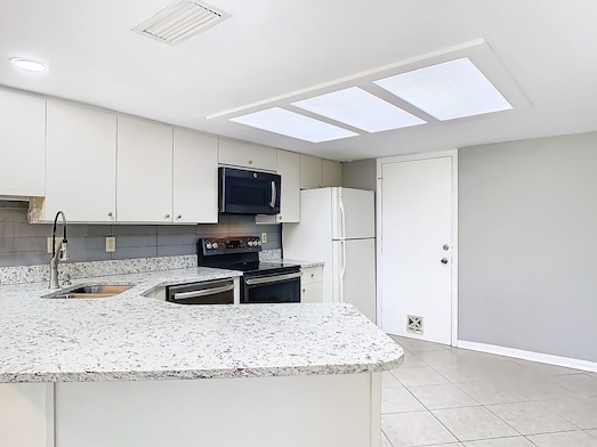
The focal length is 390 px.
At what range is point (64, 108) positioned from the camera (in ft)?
8.47

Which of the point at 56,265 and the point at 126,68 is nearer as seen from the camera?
the point at 126,68

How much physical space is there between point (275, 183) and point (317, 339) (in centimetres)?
294

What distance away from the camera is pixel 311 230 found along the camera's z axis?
174 inches

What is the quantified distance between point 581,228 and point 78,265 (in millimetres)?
4177

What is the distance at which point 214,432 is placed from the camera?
3.91 feet

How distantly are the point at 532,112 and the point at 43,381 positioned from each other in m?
3.22

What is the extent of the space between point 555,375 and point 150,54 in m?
3.86

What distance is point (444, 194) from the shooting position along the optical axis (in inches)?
168

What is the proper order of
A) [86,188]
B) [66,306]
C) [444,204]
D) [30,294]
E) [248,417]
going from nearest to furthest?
[248,417] → [66,306] → [30,294] → [86,188] → [444,204]

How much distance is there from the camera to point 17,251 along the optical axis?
8.56ft

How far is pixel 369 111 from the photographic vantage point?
2.82m

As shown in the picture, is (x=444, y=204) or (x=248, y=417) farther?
(x=444, y=204)

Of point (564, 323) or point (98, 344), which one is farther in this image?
point (564, 323)

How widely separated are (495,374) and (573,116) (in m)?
2.17

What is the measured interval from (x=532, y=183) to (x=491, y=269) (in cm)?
92

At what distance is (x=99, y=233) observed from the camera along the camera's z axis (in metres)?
3.04

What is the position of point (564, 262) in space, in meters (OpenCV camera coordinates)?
(2.41, 0.36, 3.57)

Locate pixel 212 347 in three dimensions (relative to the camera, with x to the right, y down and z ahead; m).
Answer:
(-0.26, 0.38, 1.18)

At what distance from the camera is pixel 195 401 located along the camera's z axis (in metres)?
1.20

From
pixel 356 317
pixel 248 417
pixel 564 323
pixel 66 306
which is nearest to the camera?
pixel 248 417

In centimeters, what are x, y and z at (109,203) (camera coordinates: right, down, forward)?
(-134, -14, 280)

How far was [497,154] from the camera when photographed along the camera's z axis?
3.94 metres
